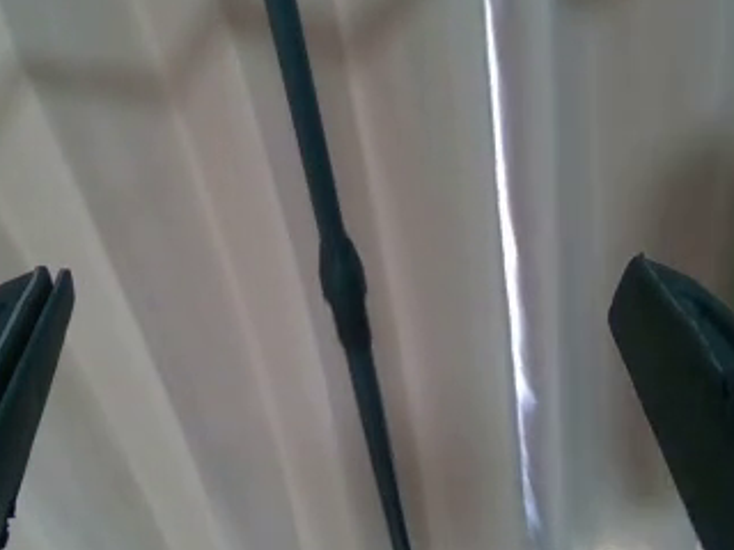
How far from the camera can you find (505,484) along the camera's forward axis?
99.7 centimetres

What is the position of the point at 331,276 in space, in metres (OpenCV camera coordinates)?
(-0.030, 0.001, 0.582)

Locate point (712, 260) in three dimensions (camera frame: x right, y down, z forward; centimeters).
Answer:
(36.8, -1.5, 86.2)

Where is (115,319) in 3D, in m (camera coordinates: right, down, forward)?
(-0.269, 0.047, 0.778)

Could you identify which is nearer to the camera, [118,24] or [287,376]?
[118,24]

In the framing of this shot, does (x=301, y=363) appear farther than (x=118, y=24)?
Yes

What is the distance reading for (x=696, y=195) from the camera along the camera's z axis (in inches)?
32.02

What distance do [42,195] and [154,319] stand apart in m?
0.173

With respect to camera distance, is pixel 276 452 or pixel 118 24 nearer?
pixel 118 24

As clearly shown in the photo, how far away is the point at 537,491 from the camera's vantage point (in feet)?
3.348

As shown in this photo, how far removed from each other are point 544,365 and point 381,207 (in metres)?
0.274

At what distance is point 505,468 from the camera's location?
3.218 feet

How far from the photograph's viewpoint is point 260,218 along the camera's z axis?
2.405 ft

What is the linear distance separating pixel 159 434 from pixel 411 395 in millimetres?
320

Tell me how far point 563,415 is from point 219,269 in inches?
18.37

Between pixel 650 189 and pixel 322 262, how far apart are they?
0.395 meters

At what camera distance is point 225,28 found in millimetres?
624

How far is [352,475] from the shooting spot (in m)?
0.962

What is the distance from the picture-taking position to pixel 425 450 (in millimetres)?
1022

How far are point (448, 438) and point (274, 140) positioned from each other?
0.486 m

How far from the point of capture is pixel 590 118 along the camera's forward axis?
75.2 centimetres
